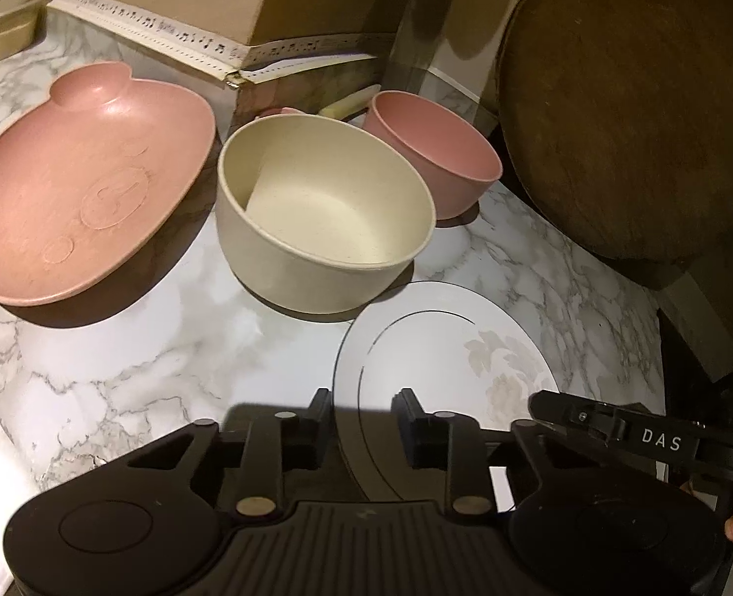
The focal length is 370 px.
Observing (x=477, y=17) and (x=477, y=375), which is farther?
(x=477, y=17)

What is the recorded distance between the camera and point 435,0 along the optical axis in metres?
0.263

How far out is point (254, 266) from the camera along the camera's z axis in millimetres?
155

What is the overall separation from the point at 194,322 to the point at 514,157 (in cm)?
32.4

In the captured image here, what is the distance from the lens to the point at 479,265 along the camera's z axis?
274 millimetres

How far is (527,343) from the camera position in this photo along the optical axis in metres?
0.232

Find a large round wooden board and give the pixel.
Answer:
[630,118]

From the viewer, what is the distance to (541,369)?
0.737 feet

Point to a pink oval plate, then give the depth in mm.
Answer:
(78, 187), 168 mm

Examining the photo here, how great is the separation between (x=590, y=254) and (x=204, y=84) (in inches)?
17.04

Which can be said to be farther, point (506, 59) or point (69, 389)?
point (506, 59)

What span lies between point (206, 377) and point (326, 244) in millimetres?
109

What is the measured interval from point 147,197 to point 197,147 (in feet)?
0.135

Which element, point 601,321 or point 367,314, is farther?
point 601,321

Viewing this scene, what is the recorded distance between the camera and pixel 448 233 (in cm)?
28.0

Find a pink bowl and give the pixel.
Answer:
(433, 148)

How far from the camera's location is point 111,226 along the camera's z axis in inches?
6.47

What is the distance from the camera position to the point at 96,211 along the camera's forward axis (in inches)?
6.51

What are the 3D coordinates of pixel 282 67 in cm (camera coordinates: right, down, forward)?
(-5.9, -16.3, 22.1)

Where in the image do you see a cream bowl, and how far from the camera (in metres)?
(320, 212), 0.231 metres

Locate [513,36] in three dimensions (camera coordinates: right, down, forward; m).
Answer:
(0.125, -0.224, 0.239)

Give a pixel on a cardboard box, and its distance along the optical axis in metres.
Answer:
(320, 9), 0.212 metres
